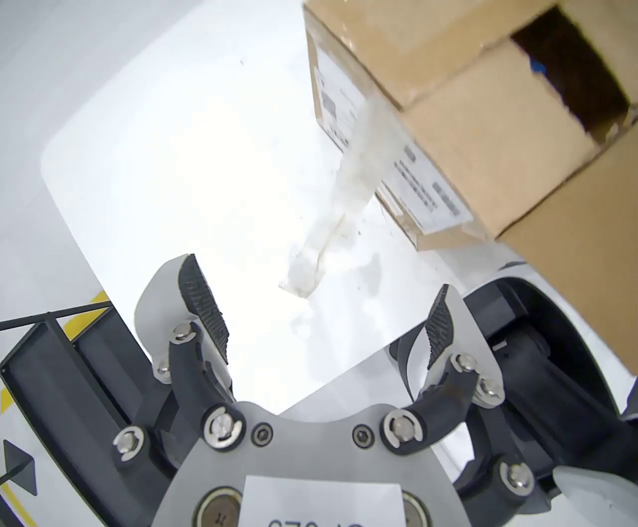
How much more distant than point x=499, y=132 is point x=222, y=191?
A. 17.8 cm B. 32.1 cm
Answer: A. 17.8 cm
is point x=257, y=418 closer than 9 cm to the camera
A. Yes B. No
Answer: A. Yes
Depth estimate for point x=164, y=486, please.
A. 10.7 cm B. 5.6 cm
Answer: B. 5.6 cm
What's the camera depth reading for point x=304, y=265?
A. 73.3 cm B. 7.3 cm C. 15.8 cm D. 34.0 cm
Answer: D. 34.0 cm
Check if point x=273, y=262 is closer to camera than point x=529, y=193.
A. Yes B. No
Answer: B. No
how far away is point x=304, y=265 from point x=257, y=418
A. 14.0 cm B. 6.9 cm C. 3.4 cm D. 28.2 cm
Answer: D. 28.2 cm
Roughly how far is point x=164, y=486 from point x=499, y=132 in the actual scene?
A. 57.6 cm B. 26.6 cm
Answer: B. 26.6 cm
